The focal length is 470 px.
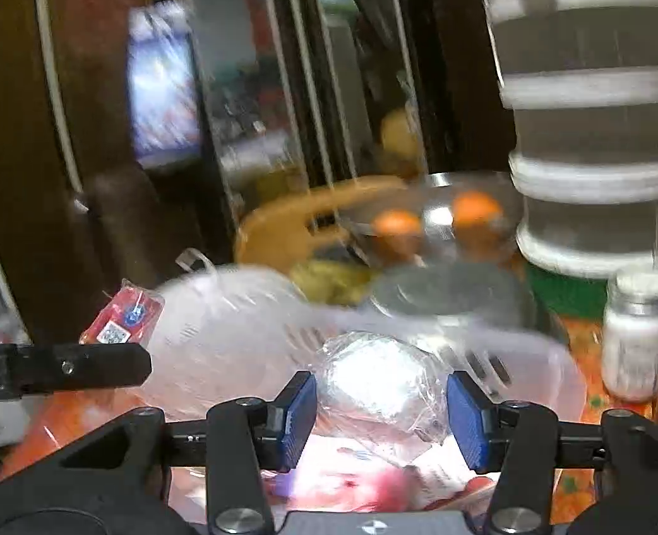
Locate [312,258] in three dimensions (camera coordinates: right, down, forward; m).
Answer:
(-0.024, -0.013, 0.685)

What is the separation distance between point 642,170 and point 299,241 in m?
0.652

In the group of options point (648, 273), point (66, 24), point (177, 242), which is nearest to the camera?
point (648, 273)

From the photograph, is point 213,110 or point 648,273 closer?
point 648,273

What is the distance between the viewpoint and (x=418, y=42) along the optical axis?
3.649 ft

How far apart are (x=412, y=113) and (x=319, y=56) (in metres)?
0.288

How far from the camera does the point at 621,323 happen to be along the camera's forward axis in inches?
12.77

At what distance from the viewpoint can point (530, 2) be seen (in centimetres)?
37.9

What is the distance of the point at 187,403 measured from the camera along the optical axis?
1.489ft

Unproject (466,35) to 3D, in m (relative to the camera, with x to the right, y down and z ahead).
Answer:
(0.358, -0.631, 1.116)

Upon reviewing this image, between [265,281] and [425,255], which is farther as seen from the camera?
[425,255]

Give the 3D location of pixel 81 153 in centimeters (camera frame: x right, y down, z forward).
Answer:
(-63.5, -28.5, 105.1)

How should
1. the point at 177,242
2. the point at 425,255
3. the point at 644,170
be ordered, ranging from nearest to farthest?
1. the point at 644,170
2. the point at 425,255
3. the point at 177,242

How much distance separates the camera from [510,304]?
0.428 m

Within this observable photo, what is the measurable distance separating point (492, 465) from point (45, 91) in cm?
127.2

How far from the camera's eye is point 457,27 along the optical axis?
1.108 metres

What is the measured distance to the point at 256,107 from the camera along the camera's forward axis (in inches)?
43.73

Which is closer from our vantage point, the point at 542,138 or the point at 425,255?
the point at 542,138

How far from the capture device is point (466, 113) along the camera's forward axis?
119.0cm

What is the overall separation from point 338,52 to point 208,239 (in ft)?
1.889

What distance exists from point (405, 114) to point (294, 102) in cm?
29.4

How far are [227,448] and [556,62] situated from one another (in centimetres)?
46.7

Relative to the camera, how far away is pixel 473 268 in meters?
0.504
